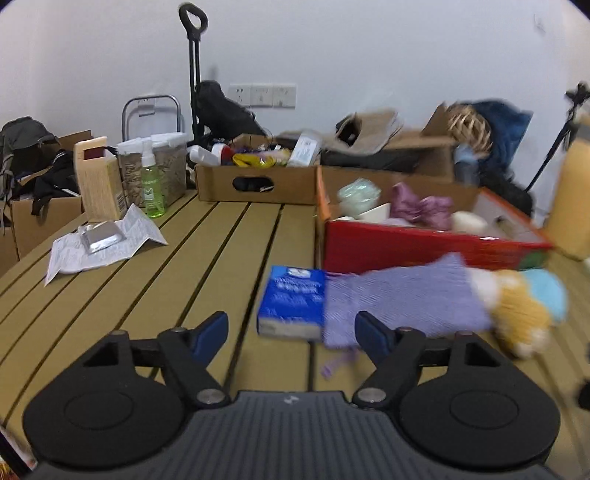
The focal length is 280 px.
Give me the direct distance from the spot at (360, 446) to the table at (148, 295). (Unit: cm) About 26.1 centimetres
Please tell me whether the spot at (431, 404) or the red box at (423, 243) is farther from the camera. The red box at (423, 243)
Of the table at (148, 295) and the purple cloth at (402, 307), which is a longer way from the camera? The table
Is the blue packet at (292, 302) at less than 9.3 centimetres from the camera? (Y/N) N
